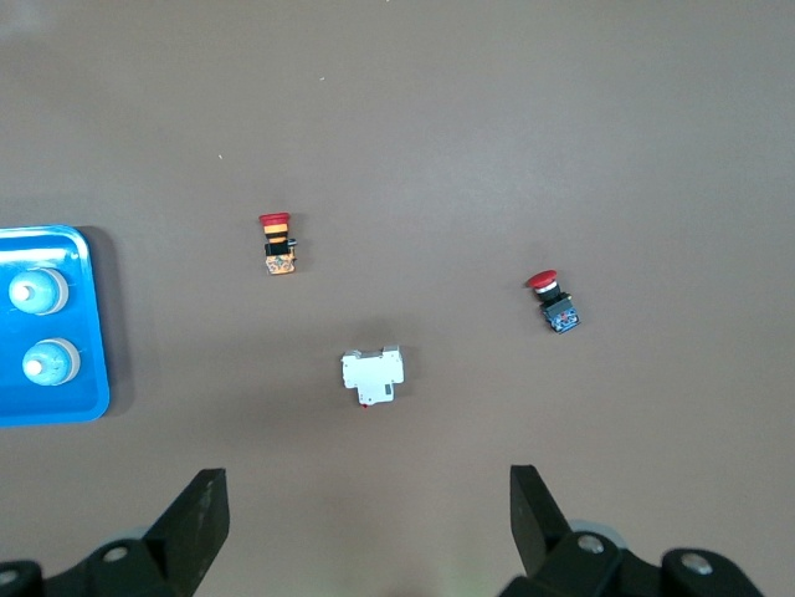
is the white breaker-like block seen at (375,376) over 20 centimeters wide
No
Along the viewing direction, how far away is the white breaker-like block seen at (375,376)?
About 62.6 centimeters.
